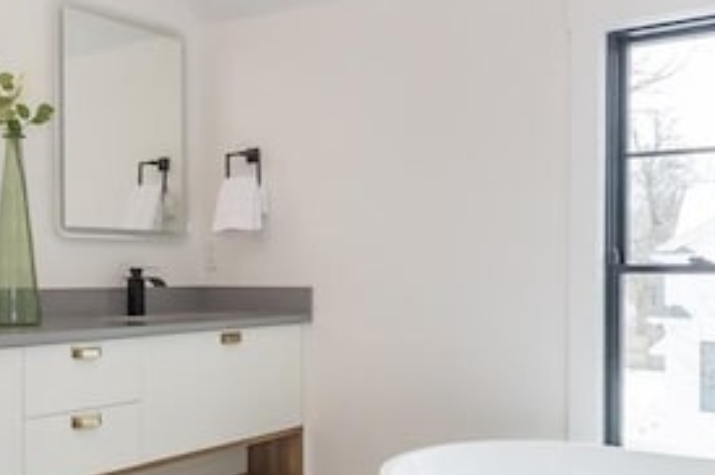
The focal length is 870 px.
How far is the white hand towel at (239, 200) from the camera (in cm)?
348.4
